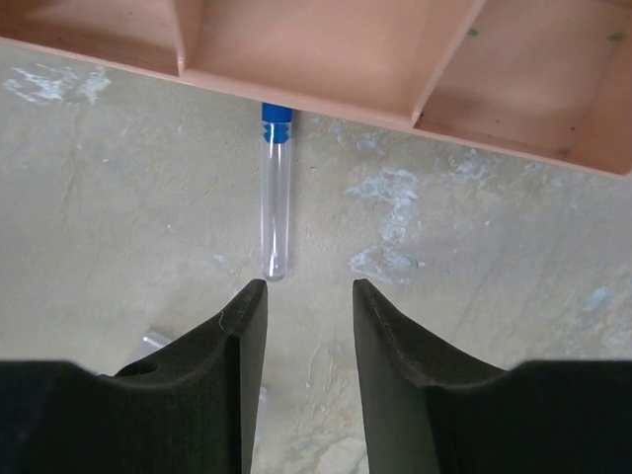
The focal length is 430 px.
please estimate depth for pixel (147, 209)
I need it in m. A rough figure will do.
Pixel (147, 209) has a depth from the camera of 0.20 m.
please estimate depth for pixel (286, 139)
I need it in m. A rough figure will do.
Pixel (286, 139) sits 0.19 m from the camera.
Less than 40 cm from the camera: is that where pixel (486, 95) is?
yes
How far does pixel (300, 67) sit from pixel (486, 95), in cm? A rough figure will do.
From pixel (486, 95) to pixel (300, 67) it is 8 cm.
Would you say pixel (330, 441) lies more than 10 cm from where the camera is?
yes
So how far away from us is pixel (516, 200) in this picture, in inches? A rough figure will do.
The camera sees pixel (516, 200) at a depth of 8 in.
